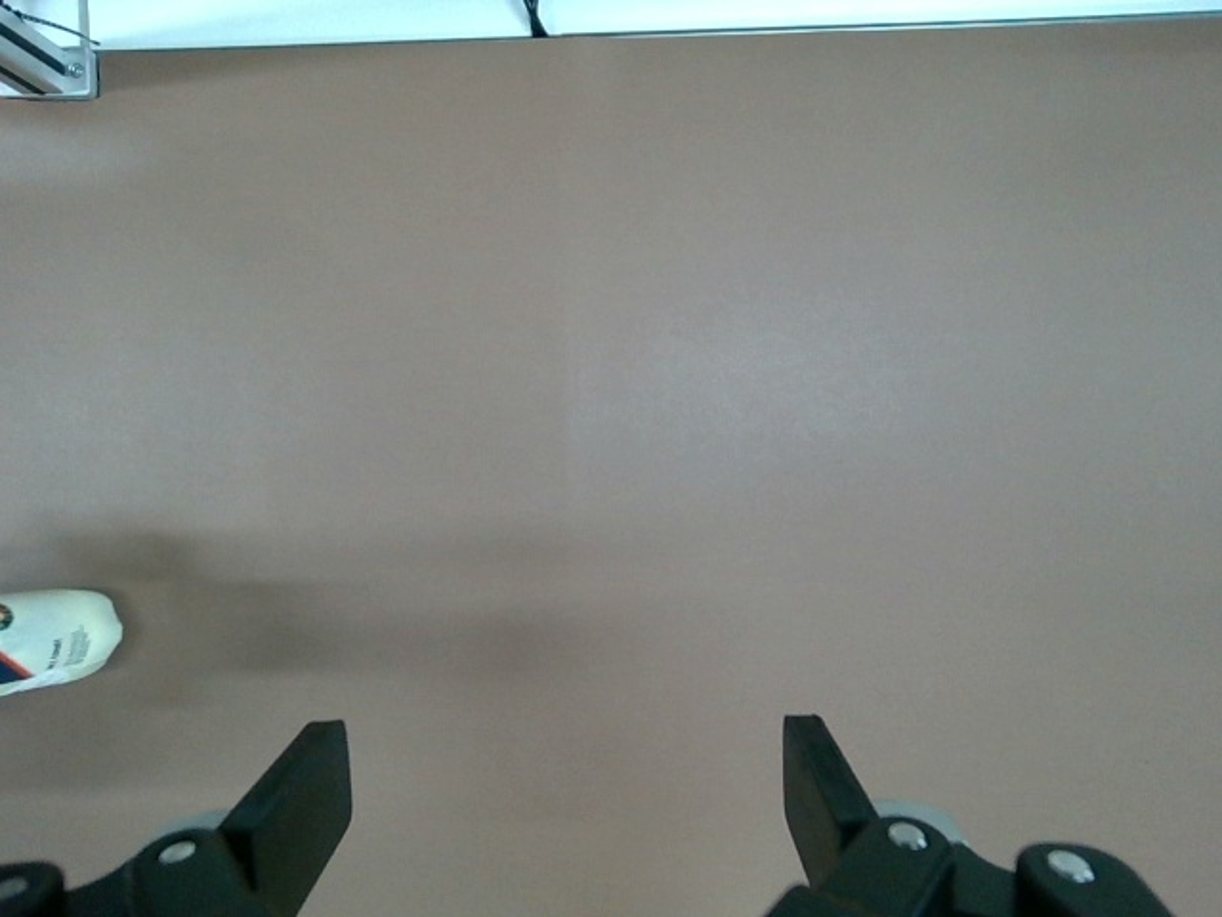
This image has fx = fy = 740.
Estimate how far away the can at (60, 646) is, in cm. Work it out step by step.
Real span: about 7.1 cm
Opposite edges: (57, 591), (63, 683)
Span in pixels = sqrt((63 - 57)^2 + (683 - 591)^2) = 92 px
Distance = focal length * real span / span in pixels = 740 * 7.1 / 92 = 57.1 cm
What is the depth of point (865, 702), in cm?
62.9
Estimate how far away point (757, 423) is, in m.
0.626
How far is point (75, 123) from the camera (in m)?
0.637
